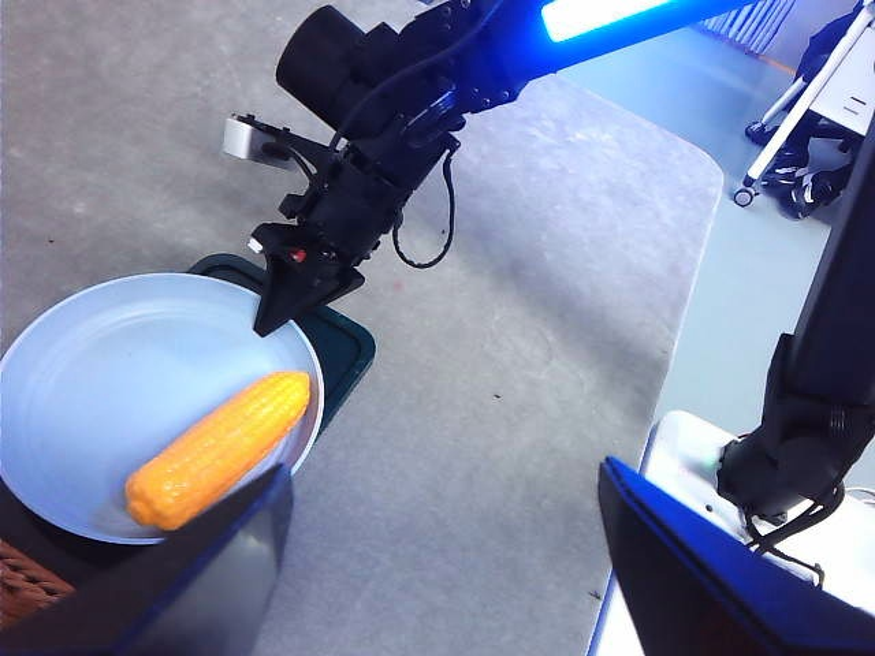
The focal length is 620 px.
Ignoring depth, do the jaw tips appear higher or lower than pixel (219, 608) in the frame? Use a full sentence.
The jaw tips are higher in the frame.
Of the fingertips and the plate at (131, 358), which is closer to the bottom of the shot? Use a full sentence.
The fingertips are closer to the bottom edge than the plate at (131, 358).
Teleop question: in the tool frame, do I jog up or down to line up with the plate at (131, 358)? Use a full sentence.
For pointing at the plate at (131, 358), the required vertical shift in the gripper frame is down.
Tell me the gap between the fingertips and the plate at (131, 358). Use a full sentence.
The distance from the fingertips to the plate is 0.40 meters.
